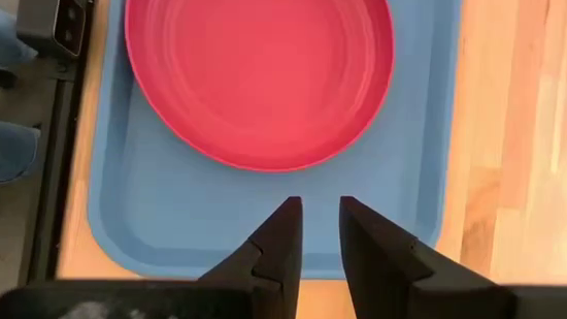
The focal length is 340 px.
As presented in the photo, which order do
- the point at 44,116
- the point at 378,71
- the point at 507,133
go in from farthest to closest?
1. the point at 507,133
2. the point at 378,71
3. the point at 44,116

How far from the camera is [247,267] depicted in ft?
0.206

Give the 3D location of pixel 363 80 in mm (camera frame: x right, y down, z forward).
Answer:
(84, -83, 350)

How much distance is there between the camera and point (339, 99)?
348 mm

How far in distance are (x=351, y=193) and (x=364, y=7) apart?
0.195 meters

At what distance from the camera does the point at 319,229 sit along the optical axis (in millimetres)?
348

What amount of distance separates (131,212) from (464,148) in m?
0.376

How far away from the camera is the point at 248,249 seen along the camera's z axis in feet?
0.232

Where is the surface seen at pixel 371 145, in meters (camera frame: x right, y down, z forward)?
(0.097, -0.016, 0.368)

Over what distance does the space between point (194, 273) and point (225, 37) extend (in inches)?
8.72

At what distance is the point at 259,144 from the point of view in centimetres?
31.1

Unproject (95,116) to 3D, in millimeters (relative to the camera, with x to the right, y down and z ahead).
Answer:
(-164, -38, 293)

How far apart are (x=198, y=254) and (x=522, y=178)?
1.336ft

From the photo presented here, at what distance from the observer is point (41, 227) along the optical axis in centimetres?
28.2

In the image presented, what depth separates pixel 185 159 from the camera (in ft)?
1.040

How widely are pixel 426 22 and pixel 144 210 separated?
0.367 meters

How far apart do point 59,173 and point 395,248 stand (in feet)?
0.974

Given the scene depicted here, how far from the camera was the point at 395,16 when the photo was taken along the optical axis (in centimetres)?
37.7

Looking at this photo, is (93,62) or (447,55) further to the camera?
(447,55)

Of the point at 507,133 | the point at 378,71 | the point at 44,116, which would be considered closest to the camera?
the point at 44,116

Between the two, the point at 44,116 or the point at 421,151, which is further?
the point at 421,151

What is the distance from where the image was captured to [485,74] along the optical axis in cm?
41.0

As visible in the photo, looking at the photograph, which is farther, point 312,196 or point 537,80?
point 537,80
